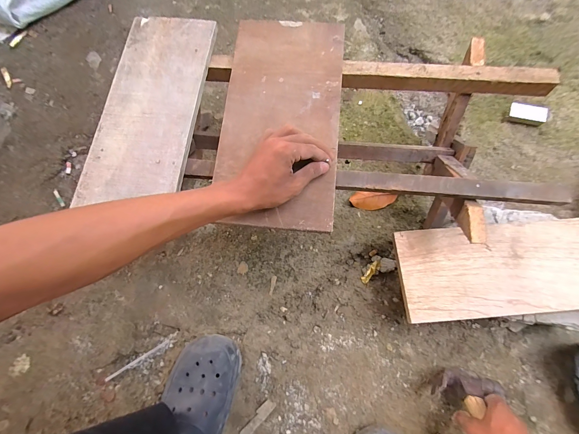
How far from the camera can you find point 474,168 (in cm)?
61.2

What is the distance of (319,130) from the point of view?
407mm

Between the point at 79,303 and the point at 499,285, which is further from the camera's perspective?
the point at 79,303

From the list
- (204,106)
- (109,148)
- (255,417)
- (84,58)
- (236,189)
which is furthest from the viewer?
(84,58)

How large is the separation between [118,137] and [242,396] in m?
0.487

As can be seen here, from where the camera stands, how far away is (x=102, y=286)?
0.561 metres

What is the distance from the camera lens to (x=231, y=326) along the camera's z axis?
21.13 inches

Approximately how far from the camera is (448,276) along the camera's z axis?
45.8 centimetres

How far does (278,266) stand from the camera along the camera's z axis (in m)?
0.562

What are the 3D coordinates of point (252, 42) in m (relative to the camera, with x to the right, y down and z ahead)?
(-0.060, -0.286, 0.453)

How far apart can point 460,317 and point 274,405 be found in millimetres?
352

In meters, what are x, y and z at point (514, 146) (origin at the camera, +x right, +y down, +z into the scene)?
(0.508, -0.160, 0.622)

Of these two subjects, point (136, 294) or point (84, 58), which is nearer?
point (136, 294)

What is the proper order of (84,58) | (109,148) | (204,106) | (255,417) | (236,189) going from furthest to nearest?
(84,58), (204,106), (255,417), (109,148), (236,189)

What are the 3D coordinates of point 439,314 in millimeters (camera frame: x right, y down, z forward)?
(240, 155, 442)

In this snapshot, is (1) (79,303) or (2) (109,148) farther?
(1) (79,303)

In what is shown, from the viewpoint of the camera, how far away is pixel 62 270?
8.92 inches

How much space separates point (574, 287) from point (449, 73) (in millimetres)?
406

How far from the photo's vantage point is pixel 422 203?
22.95 inches

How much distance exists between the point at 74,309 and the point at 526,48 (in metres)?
1.178

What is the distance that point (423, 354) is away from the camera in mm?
510

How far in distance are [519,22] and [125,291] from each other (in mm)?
1113

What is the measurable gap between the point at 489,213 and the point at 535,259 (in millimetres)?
99
